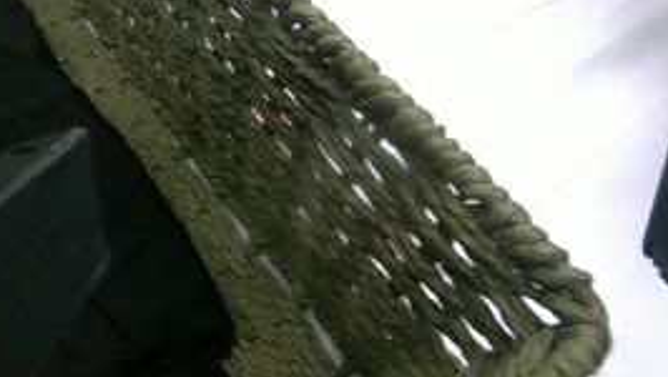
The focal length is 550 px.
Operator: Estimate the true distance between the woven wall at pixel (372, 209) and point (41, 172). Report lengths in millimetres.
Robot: approximately 75 millimetres
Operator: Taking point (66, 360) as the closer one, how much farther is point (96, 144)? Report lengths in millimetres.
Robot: approximately 40 millimetres
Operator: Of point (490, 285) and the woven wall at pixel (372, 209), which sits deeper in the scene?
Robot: the woven wall at pixel (372, 209)
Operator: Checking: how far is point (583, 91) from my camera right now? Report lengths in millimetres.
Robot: approximately 292 millimetres
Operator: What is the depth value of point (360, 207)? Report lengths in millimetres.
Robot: approximately 132 millimetres
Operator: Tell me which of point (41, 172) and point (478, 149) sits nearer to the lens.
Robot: point (41, 172)
